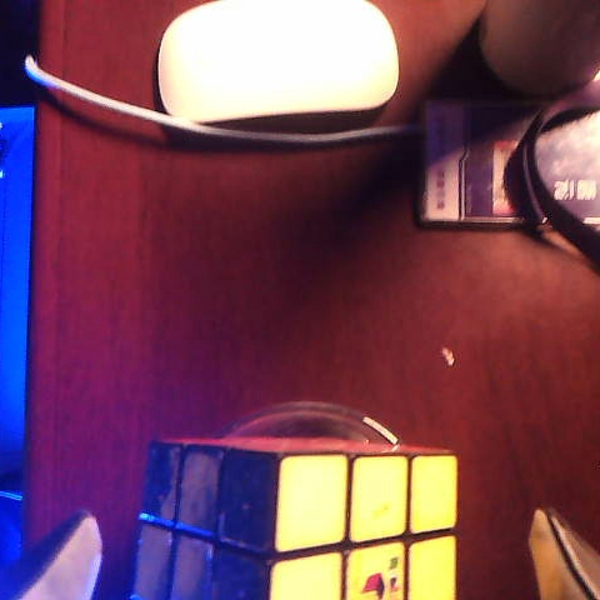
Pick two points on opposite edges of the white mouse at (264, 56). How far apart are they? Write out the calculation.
Physical size ≈ 11.4 cm
Endpoints: (157, 65), (396, 47)
Apparent size = √((396 − 157)² + (65 − 47)²) = 240 px
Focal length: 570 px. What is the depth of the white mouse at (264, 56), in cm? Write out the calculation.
Distance = focal length × physical size / apparent size = 570 × 11.4 / 240 = 27.1 cm
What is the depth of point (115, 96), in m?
0.277
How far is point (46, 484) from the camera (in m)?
0.249
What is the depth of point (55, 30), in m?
0.281
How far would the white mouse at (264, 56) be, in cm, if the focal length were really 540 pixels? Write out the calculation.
Distance = focal length × physical size / apparent size = 540 × 11.4 / 240 = 25.6 cm
